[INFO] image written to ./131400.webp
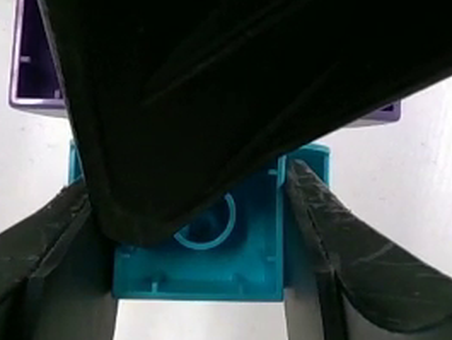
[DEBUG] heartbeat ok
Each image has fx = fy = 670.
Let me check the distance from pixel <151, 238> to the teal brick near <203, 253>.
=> approximately 1.6 cm
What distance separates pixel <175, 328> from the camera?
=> approximately 36.7 cm
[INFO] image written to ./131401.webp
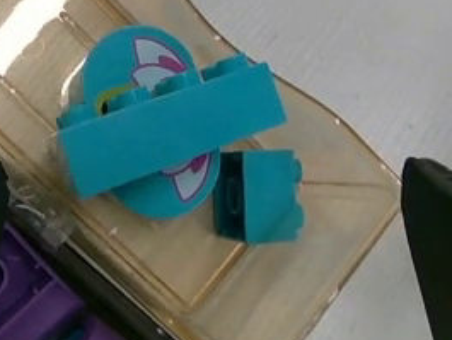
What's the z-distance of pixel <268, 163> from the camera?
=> approximately 22.7 cm
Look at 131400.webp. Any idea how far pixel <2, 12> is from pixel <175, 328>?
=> approximately 19.9 cm
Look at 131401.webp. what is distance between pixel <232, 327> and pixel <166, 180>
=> approximately 5.4 cm
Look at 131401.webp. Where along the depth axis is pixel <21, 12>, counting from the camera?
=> approximately 23.2 cm
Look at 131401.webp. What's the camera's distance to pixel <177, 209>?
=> approximately 21.7 cm
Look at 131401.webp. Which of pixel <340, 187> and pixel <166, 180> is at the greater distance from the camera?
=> pixel <340, 187>
